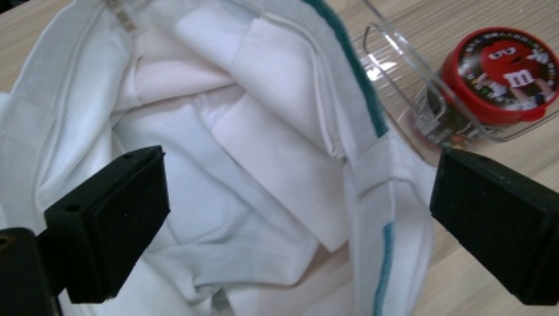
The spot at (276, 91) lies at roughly 22.5 centimetres from the camera.
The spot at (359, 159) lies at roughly 16.4 centimetres from the camera.
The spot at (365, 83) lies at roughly 16.2 centimetres from the camera.
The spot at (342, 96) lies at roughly 18.2 centimetres from the camera.
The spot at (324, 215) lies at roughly 20.8 centimetres from the camera.
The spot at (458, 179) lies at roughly 8.4 centimetres from the camera.
